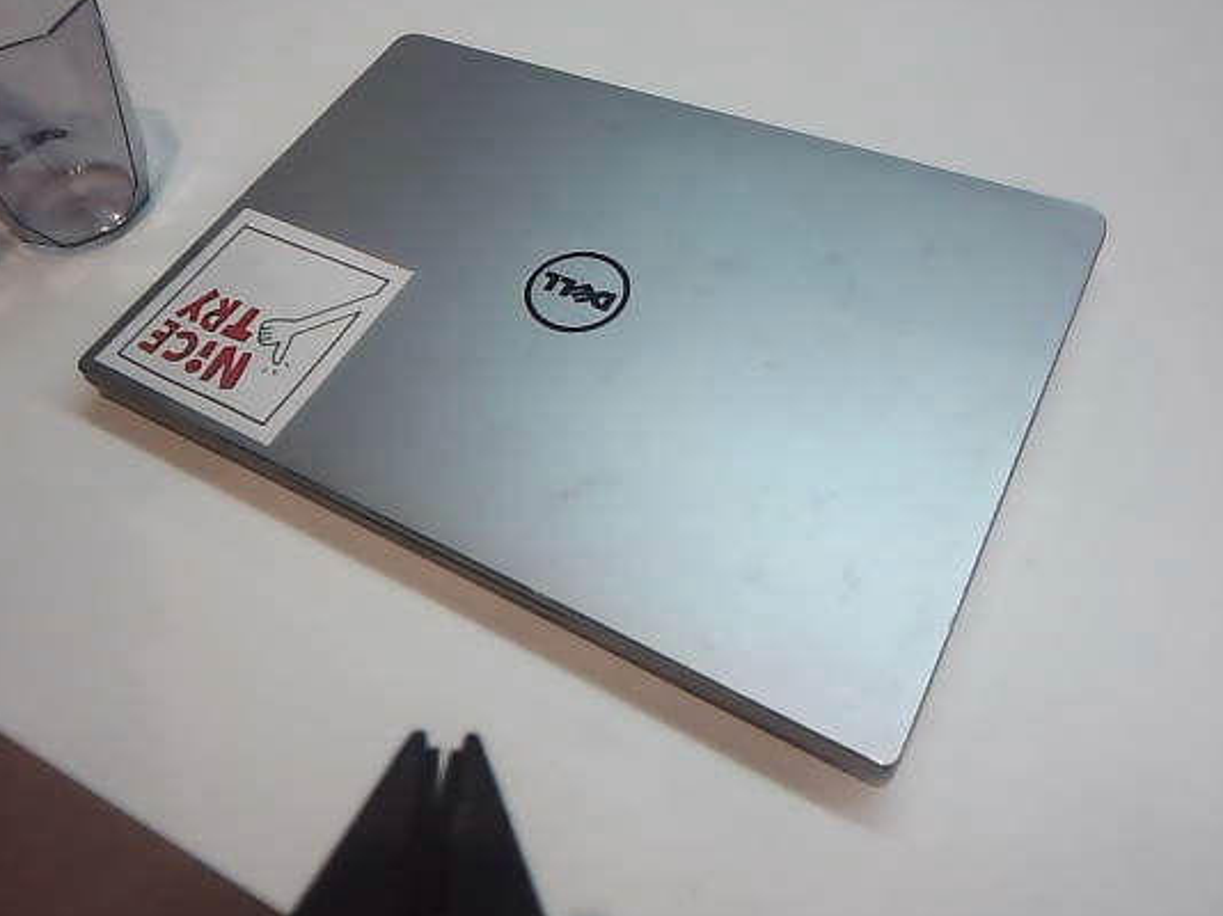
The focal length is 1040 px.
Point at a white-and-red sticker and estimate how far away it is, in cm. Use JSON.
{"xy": [243, 335], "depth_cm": 40.4}
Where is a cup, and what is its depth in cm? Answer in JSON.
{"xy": [19, 88], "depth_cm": 40.7}
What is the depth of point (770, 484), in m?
0.34
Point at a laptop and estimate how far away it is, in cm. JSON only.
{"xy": [685, 374], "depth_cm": 36.5}
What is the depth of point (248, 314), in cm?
41.0
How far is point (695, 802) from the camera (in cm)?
29.8
